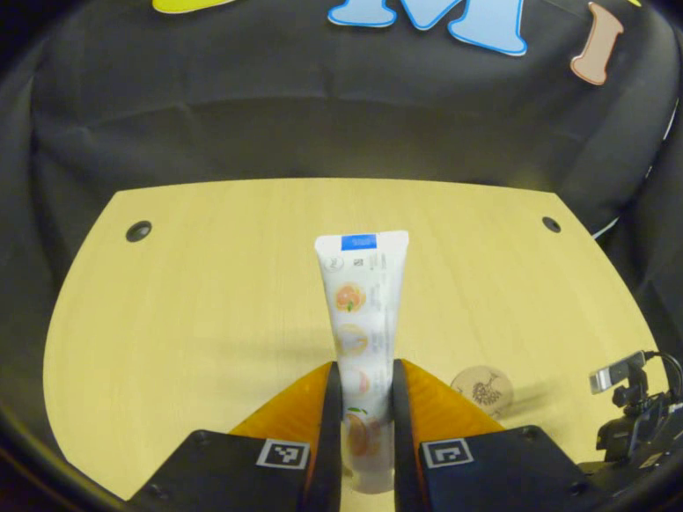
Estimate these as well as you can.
[request] Is the distance from the camera to the point at (172,332) greater than the distance to the point at (210,288)?
[reply] no
[request] Is the distance from the camera to the point at (249,233) greater than the distance to the point at (511,230)?
[reply] no
[request] Is the distance from the camera to the point at (520,131) greater than the distance to the point at (569,287)?
[reply] yes
